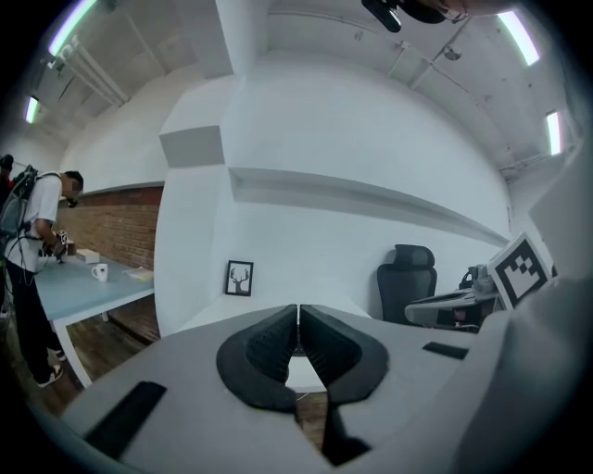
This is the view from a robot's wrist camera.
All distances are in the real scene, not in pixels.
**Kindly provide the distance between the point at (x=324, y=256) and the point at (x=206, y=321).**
70.2 centimetres

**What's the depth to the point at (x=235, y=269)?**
77.3 centimetres

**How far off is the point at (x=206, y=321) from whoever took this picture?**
42.3 centimetres

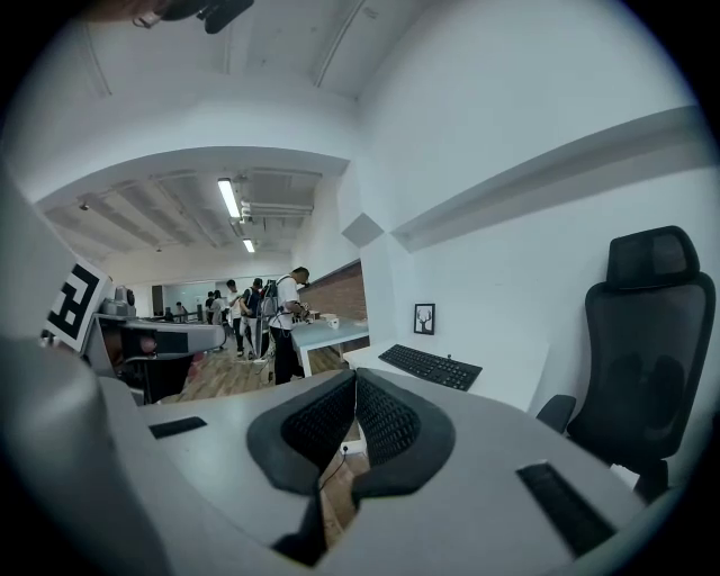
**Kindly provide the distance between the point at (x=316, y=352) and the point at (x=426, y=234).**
288.1 centimetres

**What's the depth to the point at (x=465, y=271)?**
84.8 centimetres

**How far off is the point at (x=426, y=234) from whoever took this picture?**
106.0 centimetres

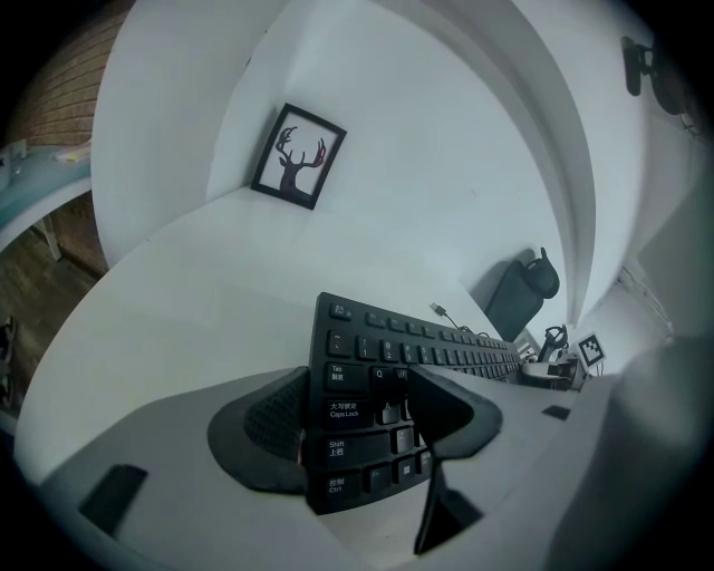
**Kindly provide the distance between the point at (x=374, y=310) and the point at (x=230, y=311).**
11.7 centimetres

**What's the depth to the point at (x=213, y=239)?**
15.7 centimetres

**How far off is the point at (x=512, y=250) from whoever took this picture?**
60.4 centimetres

